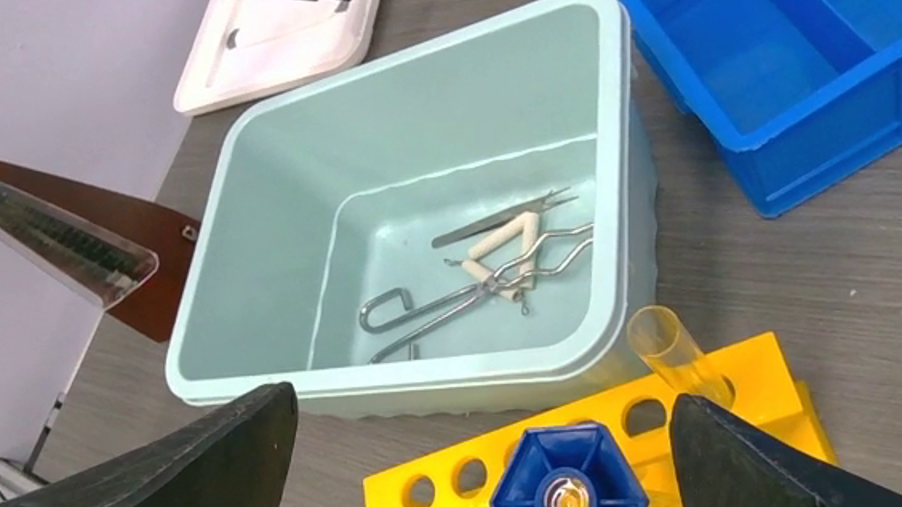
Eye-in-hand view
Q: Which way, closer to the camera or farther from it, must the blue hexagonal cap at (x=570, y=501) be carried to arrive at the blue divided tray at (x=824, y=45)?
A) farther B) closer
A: A
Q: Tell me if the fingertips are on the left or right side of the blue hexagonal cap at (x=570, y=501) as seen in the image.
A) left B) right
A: A
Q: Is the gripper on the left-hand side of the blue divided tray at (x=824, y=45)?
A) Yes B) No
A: A
